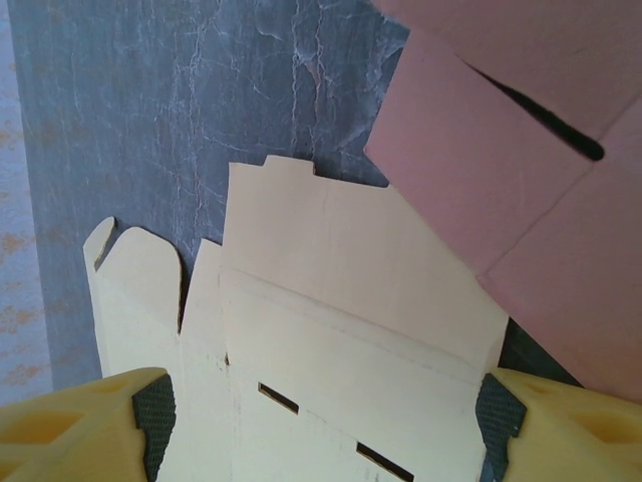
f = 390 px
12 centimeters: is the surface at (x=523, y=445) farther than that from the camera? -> No.
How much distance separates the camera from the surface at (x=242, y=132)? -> ~14.4 centimeters.
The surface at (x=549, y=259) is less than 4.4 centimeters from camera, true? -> No.
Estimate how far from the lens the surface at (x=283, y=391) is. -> ~15.5 centimeters.
